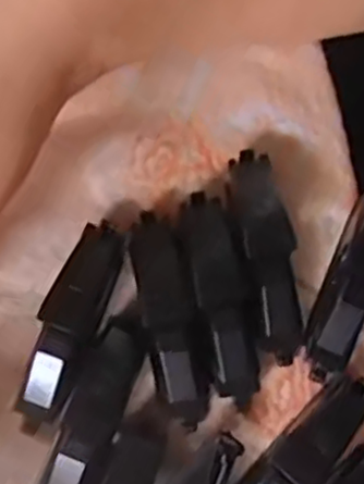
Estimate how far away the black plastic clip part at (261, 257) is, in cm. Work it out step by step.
Edge pixels: (242, 151), (291, 362)
True size ≈ 8.1 cm
Apparent size = √((291 − 242)² + (362 − 151)²) = 217 px
Focal length ≈ 750 px
Depth = focal length × true size / apparent size = 750 × 8.1 / 217 = 28.0 cm
